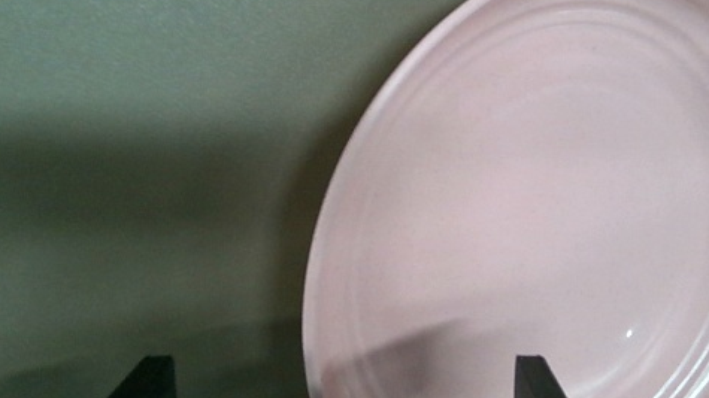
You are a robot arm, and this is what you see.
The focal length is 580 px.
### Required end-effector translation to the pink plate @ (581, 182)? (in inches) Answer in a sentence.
The fingertips need to go 3.0 in to the right, 1.9 in up and 1.2 in forward.

